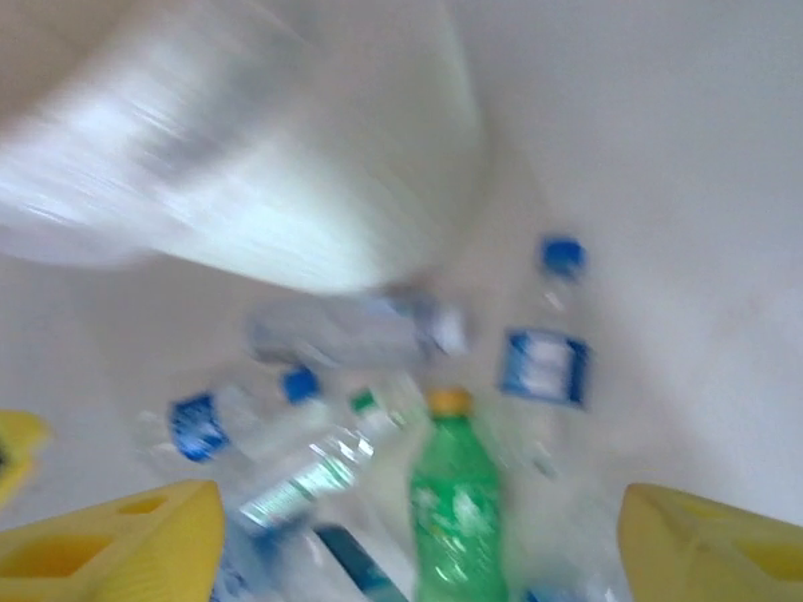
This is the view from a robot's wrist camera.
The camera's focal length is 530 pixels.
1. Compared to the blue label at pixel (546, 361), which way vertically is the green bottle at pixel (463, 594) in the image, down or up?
down
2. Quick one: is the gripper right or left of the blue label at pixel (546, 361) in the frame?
left
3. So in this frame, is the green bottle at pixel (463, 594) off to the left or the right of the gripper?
right
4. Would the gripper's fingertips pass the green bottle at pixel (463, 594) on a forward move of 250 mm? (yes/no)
yes
